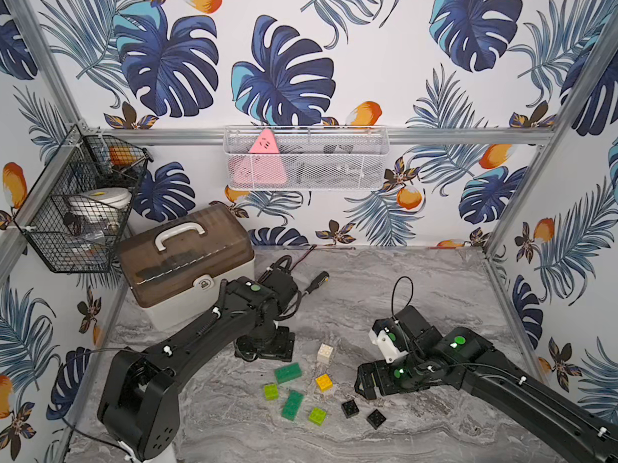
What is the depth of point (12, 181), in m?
0.739
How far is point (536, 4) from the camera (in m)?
0.750
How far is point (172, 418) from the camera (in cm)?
49.1
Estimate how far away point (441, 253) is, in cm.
123.6
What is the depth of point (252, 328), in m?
0.613
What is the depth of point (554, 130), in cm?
93.0
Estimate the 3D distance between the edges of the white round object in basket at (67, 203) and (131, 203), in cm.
13.0
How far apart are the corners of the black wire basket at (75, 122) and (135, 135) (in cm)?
13.7
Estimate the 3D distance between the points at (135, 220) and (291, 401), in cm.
74.5
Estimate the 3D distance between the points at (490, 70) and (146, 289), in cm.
94.6
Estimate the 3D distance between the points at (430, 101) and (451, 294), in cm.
53.8
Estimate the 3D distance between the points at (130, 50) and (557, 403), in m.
1.006
